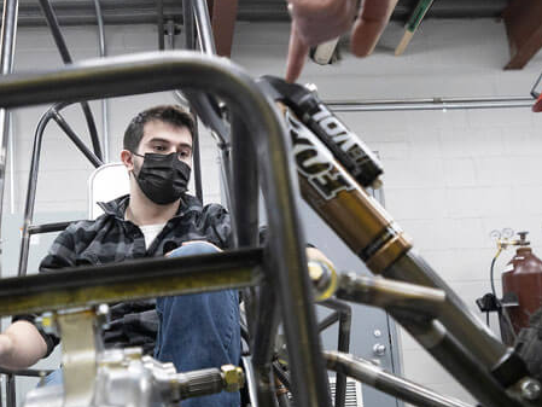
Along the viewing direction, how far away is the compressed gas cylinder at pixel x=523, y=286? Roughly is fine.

around 149 inches

